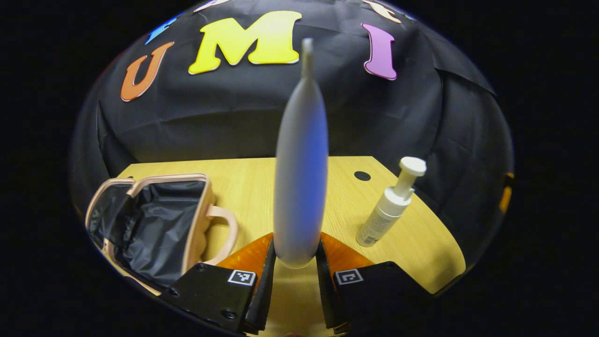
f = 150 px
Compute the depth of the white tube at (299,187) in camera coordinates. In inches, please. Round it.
3 in
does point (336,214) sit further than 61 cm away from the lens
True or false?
false
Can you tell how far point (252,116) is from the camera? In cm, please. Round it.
41 cm
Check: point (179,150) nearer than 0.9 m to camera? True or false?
true
